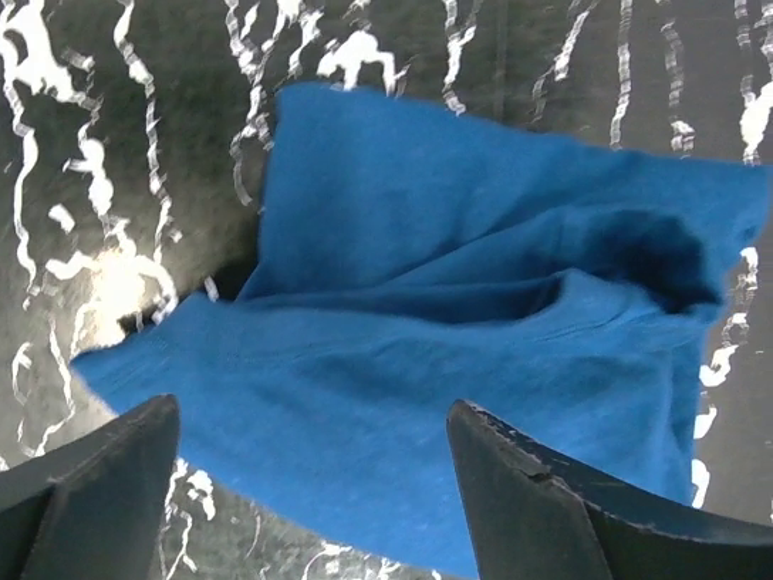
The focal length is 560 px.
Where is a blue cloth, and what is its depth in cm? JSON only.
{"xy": [449, 258], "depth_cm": 22.7}
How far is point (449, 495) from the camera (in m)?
0.237
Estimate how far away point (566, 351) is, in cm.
23.0
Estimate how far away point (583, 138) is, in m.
0.250
